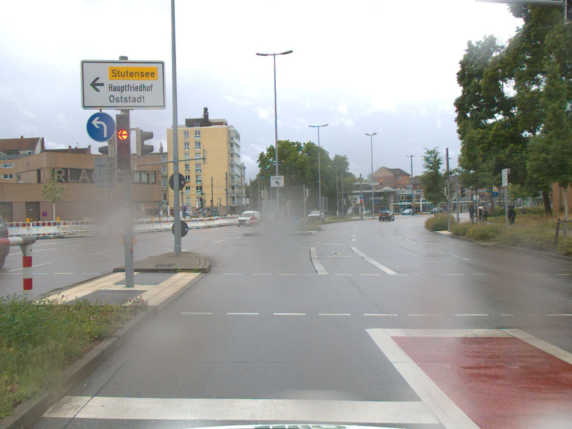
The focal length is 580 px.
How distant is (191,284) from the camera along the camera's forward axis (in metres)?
12.7

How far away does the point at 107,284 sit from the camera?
12.3 metres

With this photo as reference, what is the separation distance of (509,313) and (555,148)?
1303cm

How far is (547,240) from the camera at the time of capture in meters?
22.6

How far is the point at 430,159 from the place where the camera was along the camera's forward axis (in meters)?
52.1

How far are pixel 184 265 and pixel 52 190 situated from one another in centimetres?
3799

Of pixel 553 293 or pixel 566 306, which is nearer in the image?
pixel 566 306

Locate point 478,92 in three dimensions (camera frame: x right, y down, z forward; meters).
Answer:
(16.45, -9.99, 49.86)

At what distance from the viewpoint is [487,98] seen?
161 ft

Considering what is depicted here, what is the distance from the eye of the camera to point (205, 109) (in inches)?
478

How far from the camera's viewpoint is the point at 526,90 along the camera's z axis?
4347cm

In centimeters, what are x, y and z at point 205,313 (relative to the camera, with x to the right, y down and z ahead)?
(-127, 147, 897)

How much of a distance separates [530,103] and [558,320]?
38.9 meters

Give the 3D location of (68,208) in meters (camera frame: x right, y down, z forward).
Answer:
(-21.85, -0.60, 57.46)

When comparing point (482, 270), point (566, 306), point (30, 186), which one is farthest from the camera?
point (30, 186)

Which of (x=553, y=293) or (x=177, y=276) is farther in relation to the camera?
(x=177, y=276)

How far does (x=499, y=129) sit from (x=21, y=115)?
42083 millimetres

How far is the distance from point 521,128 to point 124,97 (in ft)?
128

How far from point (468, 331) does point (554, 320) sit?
5.30 ft

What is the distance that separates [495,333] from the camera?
24.6ft

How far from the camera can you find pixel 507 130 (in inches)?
1818

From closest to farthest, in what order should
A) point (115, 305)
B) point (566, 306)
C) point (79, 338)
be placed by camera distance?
1. point (79, 338)
2. point (115, 305)
3. point (566, 306)

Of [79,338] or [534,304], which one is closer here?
[79,338]
